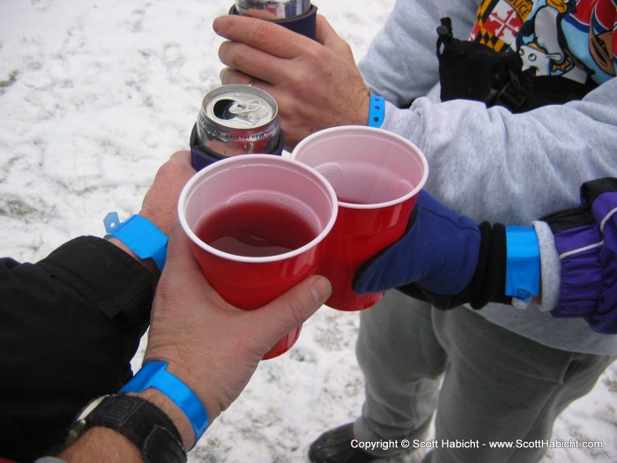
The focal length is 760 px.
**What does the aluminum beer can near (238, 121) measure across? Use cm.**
6.0 cm

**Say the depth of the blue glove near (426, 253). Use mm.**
602 mm

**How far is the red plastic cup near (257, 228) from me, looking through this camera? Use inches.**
21.4 in

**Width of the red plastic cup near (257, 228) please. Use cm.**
10.2 cm

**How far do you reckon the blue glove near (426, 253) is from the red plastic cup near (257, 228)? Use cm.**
14.3 cm

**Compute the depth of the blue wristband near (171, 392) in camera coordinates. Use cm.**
51.9 cm

